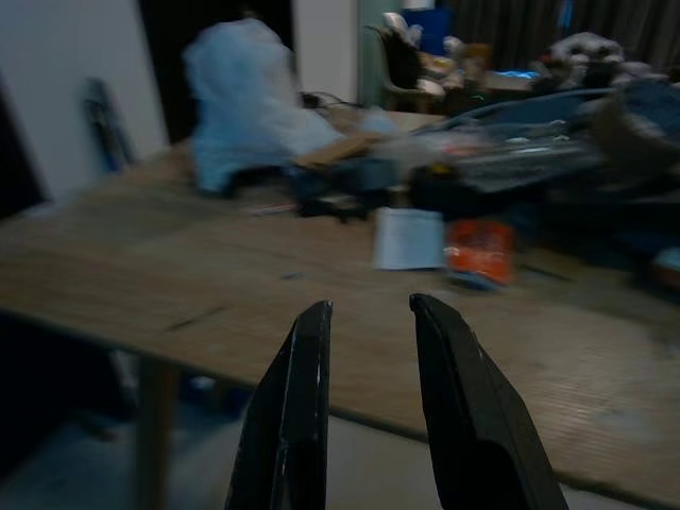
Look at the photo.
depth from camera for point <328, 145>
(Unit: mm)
477 mm.

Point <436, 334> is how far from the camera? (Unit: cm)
8.8 cm.

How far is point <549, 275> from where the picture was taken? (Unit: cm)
34.5 cm.

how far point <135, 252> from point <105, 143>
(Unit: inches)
23.6 in.

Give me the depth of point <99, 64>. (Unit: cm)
83.0 cm.

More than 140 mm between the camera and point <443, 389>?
No.

